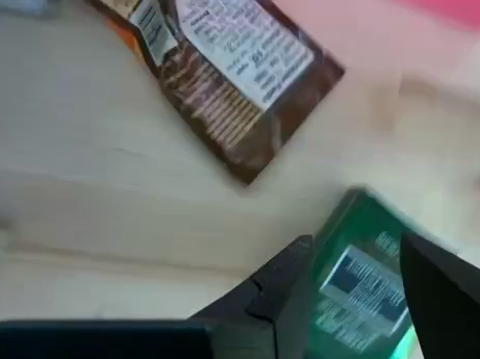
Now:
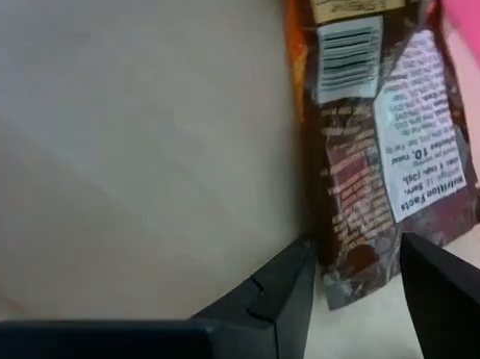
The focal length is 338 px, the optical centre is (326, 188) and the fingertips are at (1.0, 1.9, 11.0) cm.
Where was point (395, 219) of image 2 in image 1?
[262, 110]
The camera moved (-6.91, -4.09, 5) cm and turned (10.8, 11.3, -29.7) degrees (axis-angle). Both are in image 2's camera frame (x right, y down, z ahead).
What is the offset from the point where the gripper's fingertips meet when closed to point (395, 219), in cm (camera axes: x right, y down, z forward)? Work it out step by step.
Match in image 1: (262, 110)
Lens distortion: small
Corrected for the turn = (262, 110) rotated by (-10.8, -11.3, 29.7) degrees = (228, 132)
Parallax in x = 228 - 395 = -167 px
Pixels from centre = 228 - 326 = -98 px
Depth = (focal length · move right - pixels from centre · move ahead) / parallax = (338 · (-6.91) - (-98) · 5) / (-167) = (-2335.58 - (-490)) / (-167) = -1845.58 / (-167) = 11.1 cm
Right of the camera = (x - centre x) · depth / focal length = (395 - 326) · 11.1 / 338 = 2.3 cm
Down from the camera = (y - centre y) · depth / focal length = (219 - 188) · 11.1 / 338 = 1.0 cm
From the fingertips = (right, down, depth) - fingertips = (2.3, 1.0, 11.1) - (1.0, 1.9, 11.0) = (1.3, -0.9, 0.1) cm
Between the fingers? yes
